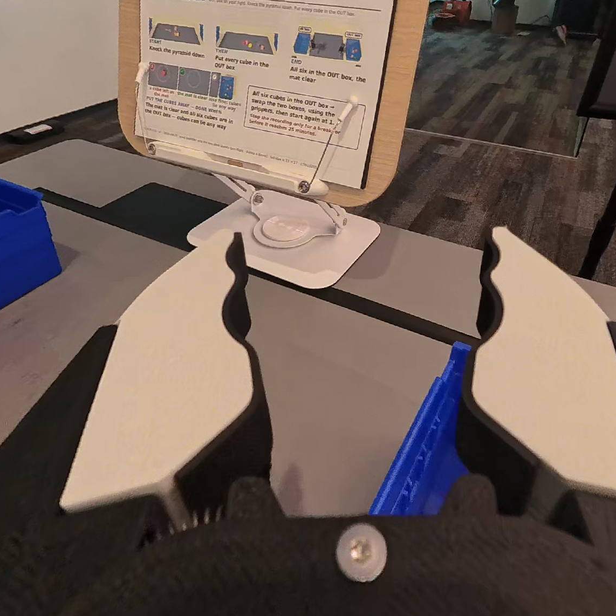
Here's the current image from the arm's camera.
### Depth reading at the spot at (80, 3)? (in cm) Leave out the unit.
283.5

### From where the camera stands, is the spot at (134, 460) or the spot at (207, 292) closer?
spot at (134, 460)

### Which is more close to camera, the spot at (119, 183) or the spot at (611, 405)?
spot at (611, 405)

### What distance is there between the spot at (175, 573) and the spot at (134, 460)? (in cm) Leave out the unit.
2.1

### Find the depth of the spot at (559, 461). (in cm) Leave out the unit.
6.3

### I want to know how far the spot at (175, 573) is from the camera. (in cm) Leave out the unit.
5.6

